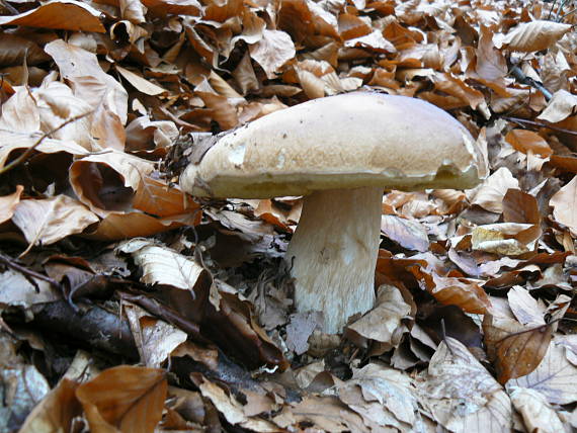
Operator: Where along the depth axis is the mushroom base at 336,253, counting from the camera? Report lengths in cm. No need to be exact.
Robot: 37
Operator: Please tell me whether the mushroom cap at 341,150 or the dry brown leaf at 139,225 is farther from the camera.
Robot: dry brown leaf
Operator: Can you tell me whether point 356,130 or point 316,259 is closer to the camera?
Robot: point 356,130
Operator: What's the distance to the fallen leaf at 162,264 from the camera position? Report lengths in cm. No need to be exact.
Robot: 33
